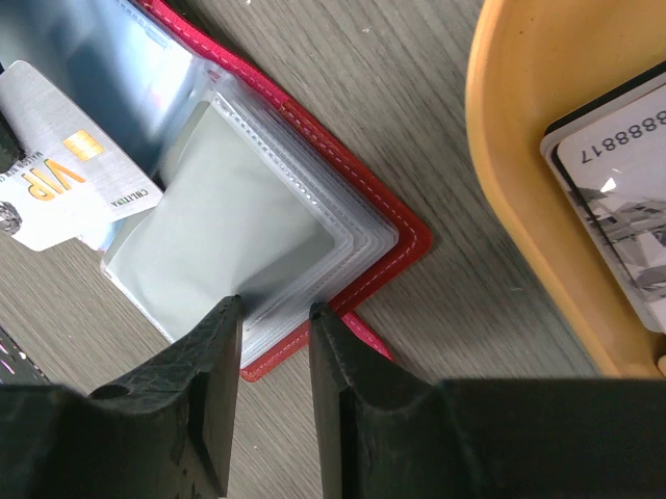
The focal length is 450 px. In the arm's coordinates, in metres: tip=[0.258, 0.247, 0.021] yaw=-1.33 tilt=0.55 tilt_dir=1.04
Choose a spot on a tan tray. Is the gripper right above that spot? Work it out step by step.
Tan tray: at (559, 49)
Where the gripper would land: (273, 309)
Gap right in the image ≈ 0.064 m
Gap up in the image ≈ 0.081 m
Image right, in the arm's axes = (cos(yaw), sin(yaw)) = (cos(-1.33), sin(-1.33)) = (0.238, -0.971)
Image up, in the arm's axes = (-sin(yaw), cos(yaw)) = (0.971, 0.238)
Move = gap right × image right + gap up × image up = 0.064 × (0.238, -0.971) + 0.081 × (0.971, 0.238) = (0.094, -0.043) m
Goal = tip + move = (0.258, 0.247) + (0.094, -0.043) = (0.352, 0.204) m
Length of the move = √(0.094² + (-0.043)²) = 0.103 m
Lined up (within 0.02 m)? 0.103 ≥ 0.02, so no
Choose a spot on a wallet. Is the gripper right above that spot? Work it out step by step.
Wallet: at (378, 248)
Where the gripper would land: (273, 309)
Gap right in the image ≈ 0.032 m
Gap up in the image ≈ 0.030 m
Image right, in the arm's axes = (cos(yaw), sin(yaw)) = (cos(-1.33), sin(-1.33)) = (0.238, -0.971)
Image up, in the arm's axes = (-sin(yaw), cos(yaw)) = (0.971, 0.238)
Move = gap right × image right + gap up × image up = 0.032 × (0.238, -0.971) + 0.030 × (0.971, 0.238) = (0.037, -0.024) m
Goal = tip + move = (0.258, 0.247) + (0.037, -0.024) = (0.295, 0.223) m
Length of the move = √(0.037² + (-0.024)²) = 0.044 m
Lined up (within 0.02 m)? 0.044 ≥ 0.02, so no
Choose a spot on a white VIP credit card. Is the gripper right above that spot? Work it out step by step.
White VIP credit card: at (75, 187)
Where the gripper would land: (273, 309)
Gap right in the image ≈ -0.066 m
Gap up in the image ≈ 0.036 m
Image right, in the arm's axes = (cos(yaw), sin(yaw)) = (cos(-1.33), sin(-1.33)) = (0.238, -0.971)
Image up, in the arm's axes = (-sin(yaw), cos(yaw)) = (0.971, 0.238)
Move = gap right × image right + gap up × image up = -0.066 × (0.238, -0.971) + 0.036 × (0.971, 0.238) = (0.019, 0.073) m
Goal = tip + move = (0.258, 0.247) + (0.019, 0.073) = (0.277, 0.320) m
Length of the move = √(0.019² + 0.073²) = 0.075 m
Lined up (within 0.02 m)? 0.075 ≥ 0.02, so no
